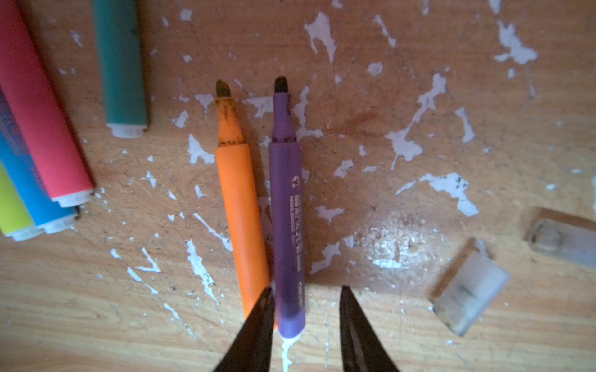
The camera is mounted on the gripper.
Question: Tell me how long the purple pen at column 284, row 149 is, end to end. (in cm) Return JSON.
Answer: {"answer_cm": 12.0}

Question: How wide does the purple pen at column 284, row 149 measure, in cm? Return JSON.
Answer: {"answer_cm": 1.4}

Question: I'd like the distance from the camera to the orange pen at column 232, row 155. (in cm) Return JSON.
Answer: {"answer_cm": 9.2}

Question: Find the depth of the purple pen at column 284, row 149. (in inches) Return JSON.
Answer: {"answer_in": 3.6}

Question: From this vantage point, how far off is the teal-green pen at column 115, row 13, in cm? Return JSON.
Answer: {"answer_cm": 8.9}

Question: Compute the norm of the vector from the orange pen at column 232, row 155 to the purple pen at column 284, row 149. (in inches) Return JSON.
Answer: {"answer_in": 0.9}

